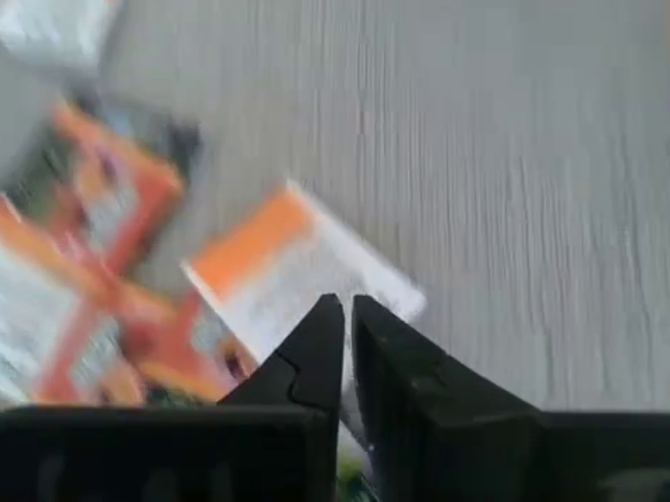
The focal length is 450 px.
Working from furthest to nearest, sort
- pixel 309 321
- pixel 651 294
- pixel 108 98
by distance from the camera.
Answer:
pixel 108 98, pixel 651 294, pixel 309 321

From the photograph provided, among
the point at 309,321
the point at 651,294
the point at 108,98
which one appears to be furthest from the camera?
the point at 108,98

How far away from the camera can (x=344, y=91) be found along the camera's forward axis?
0.710 feet

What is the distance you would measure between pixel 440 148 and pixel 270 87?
0.284 ft

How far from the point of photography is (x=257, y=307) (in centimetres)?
18.6

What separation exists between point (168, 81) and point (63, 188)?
0.073 meters

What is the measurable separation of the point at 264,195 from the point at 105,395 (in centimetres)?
10.7

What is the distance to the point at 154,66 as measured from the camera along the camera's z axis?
22.3 cm

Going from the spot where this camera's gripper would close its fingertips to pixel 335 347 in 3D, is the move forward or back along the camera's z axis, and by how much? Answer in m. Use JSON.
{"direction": "back", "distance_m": 0.030}

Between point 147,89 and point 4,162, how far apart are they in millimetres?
80

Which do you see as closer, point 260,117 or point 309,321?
point 309,321

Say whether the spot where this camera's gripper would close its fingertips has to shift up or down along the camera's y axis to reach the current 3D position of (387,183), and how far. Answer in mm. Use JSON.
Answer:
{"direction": "up", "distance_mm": 48}

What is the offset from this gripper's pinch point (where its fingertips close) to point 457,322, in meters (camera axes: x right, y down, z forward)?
(0.046, 0.011, 0.077)

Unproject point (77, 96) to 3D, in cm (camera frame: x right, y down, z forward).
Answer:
(-13.0, -7.8, 21.9)

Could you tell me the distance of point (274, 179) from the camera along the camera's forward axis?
0.676 feet

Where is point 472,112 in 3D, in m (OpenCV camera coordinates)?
(0.063, -0.064, 0.211)

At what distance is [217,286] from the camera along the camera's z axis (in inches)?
7.42

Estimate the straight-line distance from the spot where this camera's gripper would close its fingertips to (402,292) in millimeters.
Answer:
83

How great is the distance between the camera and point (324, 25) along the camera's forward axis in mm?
226

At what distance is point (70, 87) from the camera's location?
222 millimetres

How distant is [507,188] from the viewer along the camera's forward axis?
0.659ft

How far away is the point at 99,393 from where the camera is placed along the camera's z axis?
177mm

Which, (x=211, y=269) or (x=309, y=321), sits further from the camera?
(x=211, y=269)

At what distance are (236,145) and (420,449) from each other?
0.175 m

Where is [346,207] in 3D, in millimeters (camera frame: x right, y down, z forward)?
(5, -19, 201)

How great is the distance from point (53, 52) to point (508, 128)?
0.753 ft
